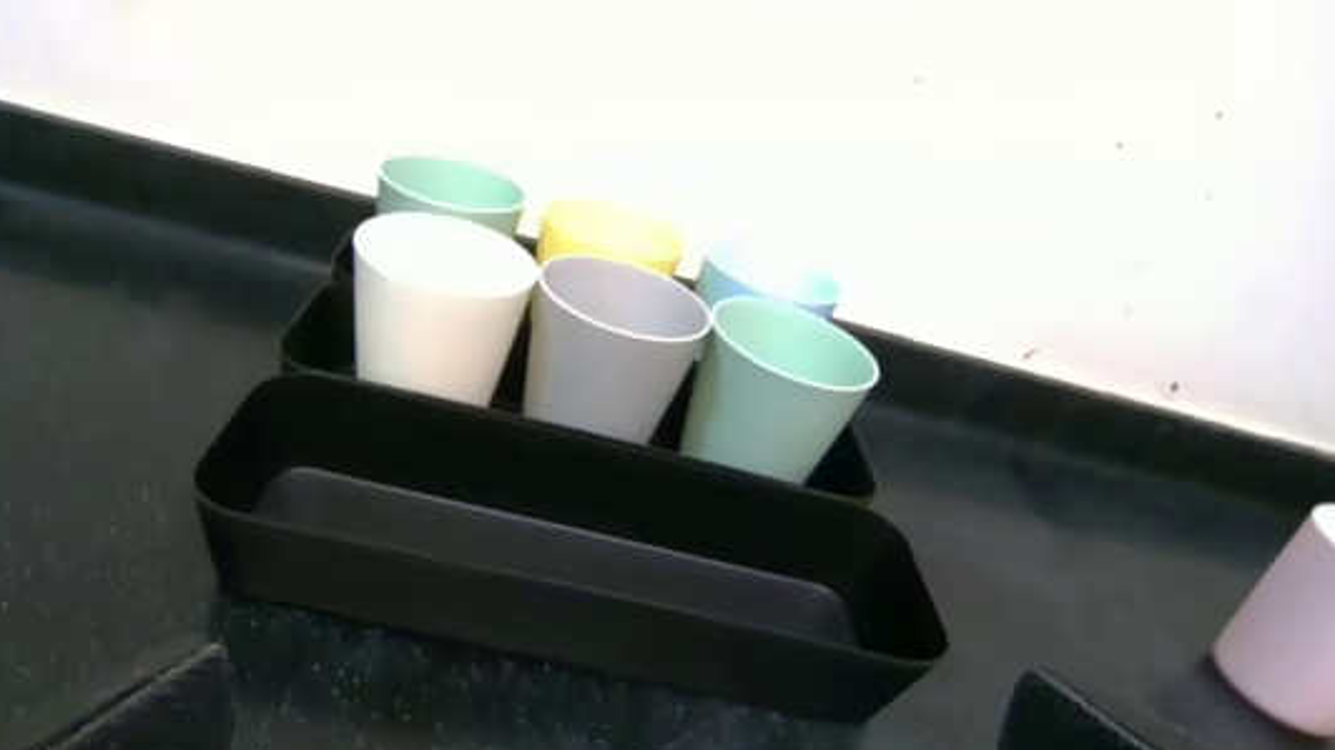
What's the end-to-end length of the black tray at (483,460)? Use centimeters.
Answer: 27.4 centimeters.
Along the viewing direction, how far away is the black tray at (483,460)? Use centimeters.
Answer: 33.9 centimeters.
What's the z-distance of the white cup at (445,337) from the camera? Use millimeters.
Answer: 336 millimeters.
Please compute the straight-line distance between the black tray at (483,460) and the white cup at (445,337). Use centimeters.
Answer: 5.3 centimeters.
